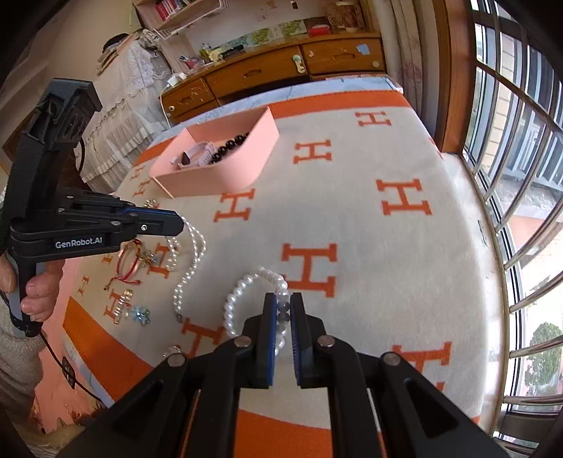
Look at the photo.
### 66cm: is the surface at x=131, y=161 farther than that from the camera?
Yes.

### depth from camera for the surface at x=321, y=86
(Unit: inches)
13.9in.

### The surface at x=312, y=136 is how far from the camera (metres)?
0.256m.

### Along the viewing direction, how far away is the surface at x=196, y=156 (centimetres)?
32.6cm.

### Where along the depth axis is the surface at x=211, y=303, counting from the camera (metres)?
0.178m.

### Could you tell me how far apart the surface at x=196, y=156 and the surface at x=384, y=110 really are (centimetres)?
31.1cm.

